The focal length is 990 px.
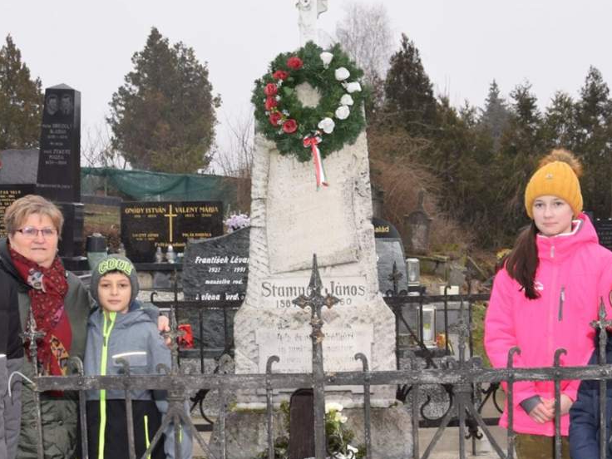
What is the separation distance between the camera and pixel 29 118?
41030 mm

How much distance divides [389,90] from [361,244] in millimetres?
25205

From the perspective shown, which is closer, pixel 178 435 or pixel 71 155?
pixel 178 435

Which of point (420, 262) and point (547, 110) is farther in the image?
point (547, 110)

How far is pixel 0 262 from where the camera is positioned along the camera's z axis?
3.75 meters

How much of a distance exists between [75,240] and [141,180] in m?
19.4

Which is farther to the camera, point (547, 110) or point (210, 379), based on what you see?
point (547, 110)

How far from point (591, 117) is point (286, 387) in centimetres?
2636

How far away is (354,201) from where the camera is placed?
24.3 ft

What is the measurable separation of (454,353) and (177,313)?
337 centimetres

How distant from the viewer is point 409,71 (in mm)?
32080

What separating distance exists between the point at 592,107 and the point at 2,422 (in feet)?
86.9

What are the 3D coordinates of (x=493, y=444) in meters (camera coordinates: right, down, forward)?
(0.54, 0.62, 2.81)

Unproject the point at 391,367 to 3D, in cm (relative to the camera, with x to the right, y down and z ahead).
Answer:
(64, 104, 740)

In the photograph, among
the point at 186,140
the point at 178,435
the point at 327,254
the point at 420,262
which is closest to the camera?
the point at 178,435

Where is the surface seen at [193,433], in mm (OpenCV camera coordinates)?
(-347, 629, 3012)

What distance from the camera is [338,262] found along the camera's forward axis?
7308 mm

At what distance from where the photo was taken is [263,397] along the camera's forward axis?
709 cm

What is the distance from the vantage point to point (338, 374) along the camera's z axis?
301cm

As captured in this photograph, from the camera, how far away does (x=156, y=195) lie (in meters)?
32.4

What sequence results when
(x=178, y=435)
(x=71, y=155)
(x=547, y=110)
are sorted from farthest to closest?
(x=547, y=110)
(x=71, y=155)
(x=178, y=435)

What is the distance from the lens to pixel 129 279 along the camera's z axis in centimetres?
401

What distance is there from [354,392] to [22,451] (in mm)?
3590
